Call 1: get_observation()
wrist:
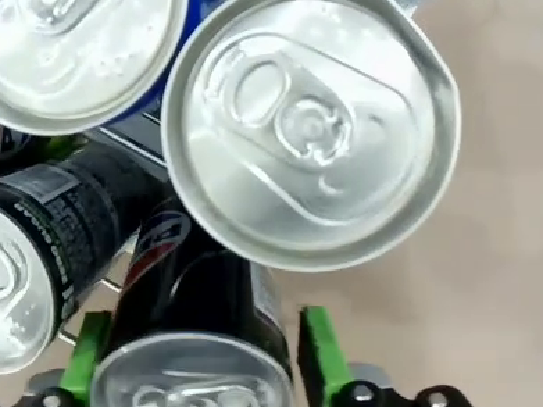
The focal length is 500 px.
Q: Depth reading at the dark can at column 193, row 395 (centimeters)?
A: About 10.9 cm.
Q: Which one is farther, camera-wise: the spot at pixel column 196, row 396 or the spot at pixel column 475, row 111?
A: The spot at pixel column 475, row 111.
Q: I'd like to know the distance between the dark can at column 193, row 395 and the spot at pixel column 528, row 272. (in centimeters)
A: About 20.9 cm.
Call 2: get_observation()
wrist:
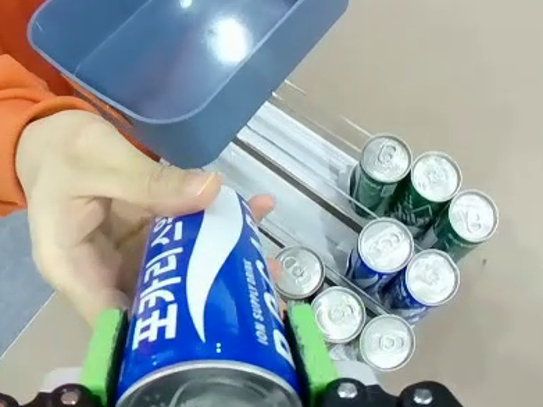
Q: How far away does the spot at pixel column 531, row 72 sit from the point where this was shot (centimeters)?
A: About 67.1 cm.
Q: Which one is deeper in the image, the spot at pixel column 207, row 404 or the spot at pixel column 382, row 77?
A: The spot at pixel column 382, row 77.
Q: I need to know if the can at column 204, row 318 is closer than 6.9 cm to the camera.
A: No.
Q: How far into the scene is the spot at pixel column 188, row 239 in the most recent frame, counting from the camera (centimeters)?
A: About 15.9 cm.
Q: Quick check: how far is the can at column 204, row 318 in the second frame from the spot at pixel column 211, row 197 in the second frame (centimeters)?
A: About 8.0 cm.
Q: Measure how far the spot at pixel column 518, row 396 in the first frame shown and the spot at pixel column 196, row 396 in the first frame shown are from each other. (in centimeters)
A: About 24.5 cm.
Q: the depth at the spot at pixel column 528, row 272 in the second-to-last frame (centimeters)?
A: About 24.6 cm.
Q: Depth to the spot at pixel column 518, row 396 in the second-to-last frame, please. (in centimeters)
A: About 26.8 cm.
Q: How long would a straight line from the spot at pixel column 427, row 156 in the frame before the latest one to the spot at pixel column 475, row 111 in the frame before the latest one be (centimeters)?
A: About 15.5 cm.
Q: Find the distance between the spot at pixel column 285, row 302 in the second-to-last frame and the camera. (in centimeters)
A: About 25.0 cm.
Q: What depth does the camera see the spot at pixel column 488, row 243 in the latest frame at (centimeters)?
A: About 59.2 cm.
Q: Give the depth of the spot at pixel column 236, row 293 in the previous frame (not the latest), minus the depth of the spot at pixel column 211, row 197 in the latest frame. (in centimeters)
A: -7.2 cm.
